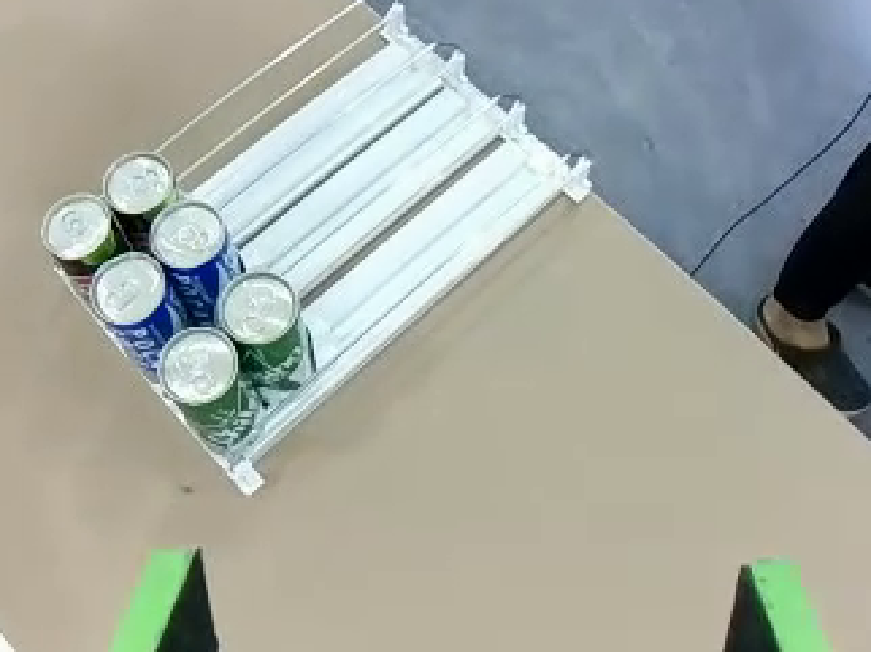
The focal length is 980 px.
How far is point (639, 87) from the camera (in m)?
1.925
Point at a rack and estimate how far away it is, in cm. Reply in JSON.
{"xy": [380, 196], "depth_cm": 80.3}
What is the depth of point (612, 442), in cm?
73.6
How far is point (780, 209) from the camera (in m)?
1.834
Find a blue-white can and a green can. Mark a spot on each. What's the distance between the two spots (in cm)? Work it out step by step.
Blue-white can: pixel (187, 236), depth ≈ 63.3 cm
Green can: pixel (204, 380), depth ≈ 59.8 cm
Difference across the image ≈ 9.5 cm
Depth difference = 63.3 - 59.8 = 3.5 cm
Total distance = √(difference across the image² + depth difference²) = √(9.5² + 3.5²) = 10.1 cm
